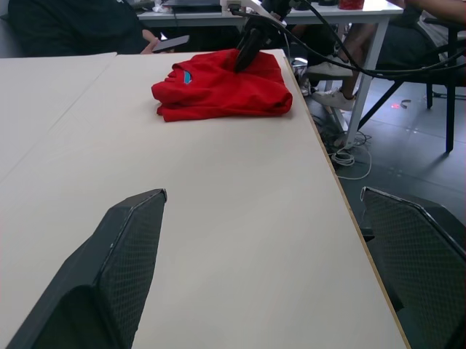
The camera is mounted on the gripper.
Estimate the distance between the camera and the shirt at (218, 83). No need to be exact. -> That's 46 cm.
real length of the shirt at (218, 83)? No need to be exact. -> Roughly 21 cm.
